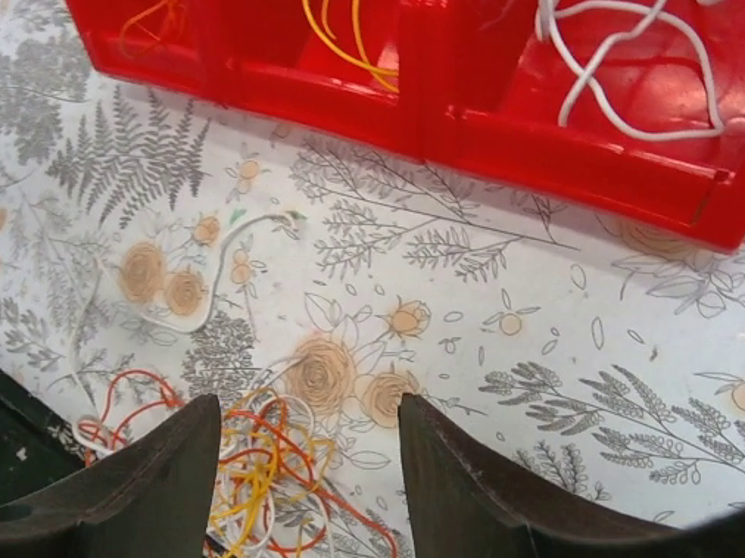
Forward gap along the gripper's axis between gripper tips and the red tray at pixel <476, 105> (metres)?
0.145 m
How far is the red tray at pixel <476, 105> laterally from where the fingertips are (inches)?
right 2.7 in
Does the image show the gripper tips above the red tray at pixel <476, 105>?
no
